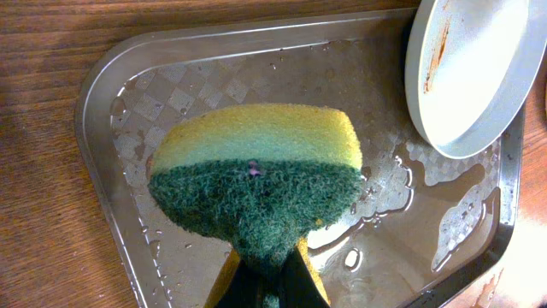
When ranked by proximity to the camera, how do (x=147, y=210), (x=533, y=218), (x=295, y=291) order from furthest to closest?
(x=533, y=218), (x=147, y=210), (x=295, y=291)

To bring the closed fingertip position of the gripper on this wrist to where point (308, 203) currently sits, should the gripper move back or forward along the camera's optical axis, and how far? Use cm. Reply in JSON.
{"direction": "back", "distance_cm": 2.3}

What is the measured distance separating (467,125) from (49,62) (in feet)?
1.118

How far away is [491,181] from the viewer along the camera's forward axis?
330mm

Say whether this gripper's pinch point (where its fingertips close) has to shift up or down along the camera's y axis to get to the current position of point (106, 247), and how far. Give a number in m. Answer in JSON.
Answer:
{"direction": "down", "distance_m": 0.020}

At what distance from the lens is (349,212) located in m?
0.236

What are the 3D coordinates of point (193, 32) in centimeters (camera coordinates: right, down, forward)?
(-4.5, -6.8, 15.3)

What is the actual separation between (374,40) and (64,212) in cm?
23.8

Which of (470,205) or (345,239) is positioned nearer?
(345,239)

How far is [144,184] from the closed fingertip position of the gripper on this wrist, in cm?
10.2

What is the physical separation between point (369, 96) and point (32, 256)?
243 mm

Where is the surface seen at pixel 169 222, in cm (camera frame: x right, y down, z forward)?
(-6.5, 4.2, 17.2)

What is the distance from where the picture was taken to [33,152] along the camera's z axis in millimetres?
139

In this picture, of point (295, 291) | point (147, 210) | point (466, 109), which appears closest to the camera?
point (295, 291)

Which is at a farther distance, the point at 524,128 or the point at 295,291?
the point at 524,128

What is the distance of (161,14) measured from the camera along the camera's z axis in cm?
15.3

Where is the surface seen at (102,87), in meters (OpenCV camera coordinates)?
(-0.086, -0.034, 0.138)

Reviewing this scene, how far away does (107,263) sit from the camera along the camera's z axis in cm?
16.2

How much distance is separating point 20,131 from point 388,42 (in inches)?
9.74

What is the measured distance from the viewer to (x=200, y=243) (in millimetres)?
183

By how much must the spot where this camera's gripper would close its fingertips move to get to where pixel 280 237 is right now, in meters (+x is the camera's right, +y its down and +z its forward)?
(0.003, -0.012, -0.023)

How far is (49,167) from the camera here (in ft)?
0.468

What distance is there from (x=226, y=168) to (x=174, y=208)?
0.059ft

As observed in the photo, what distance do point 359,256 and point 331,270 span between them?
0.032m

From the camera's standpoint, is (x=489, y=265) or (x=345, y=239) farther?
(x=489, y=265)

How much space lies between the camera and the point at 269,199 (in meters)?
0.071

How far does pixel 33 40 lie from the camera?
0.132m
